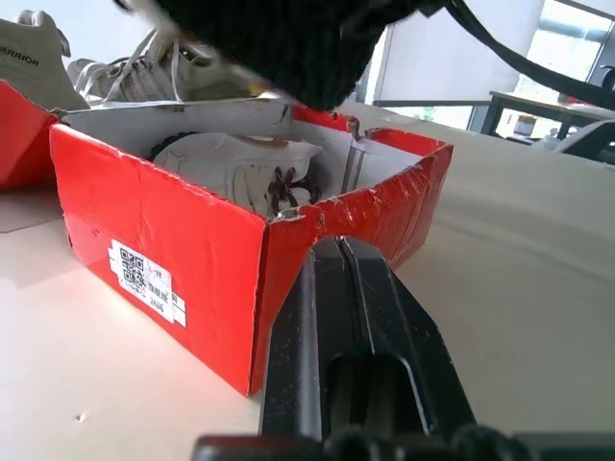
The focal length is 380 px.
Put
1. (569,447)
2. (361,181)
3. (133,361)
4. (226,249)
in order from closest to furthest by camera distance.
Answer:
(569,447) → (226,249) → (133,361) → (361,181)

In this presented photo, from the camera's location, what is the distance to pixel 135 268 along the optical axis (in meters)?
0.168

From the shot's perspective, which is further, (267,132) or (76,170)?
(267,132)

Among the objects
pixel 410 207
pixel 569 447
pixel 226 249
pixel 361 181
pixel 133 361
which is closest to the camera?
pixel 569 447

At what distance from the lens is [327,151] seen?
300mm

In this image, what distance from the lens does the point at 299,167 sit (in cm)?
25.4

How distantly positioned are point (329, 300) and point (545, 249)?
320 mm

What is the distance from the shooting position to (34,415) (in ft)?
0.429

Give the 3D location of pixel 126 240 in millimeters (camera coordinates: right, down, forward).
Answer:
(-79, 3, 166)

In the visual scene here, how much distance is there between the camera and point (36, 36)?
0.295 m

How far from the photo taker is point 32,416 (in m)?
0.130

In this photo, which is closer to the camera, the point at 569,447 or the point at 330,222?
the point at 569,447

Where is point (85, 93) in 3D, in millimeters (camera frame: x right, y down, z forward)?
(-245, -157, 414)

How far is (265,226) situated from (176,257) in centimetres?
5.0

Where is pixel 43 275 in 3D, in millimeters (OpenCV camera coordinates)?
(-136, 21, 195)

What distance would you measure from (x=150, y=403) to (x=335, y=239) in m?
0.103

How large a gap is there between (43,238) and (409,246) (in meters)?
0.227

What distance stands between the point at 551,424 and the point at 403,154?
17.9 centimetres

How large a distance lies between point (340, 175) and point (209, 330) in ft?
0.582

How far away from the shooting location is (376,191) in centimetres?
17.4

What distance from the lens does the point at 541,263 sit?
0.970 ft

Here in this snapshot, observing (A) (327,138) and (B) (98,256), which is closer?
(B) (98,256)

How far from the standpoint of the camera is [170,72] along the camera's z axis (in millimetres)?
413
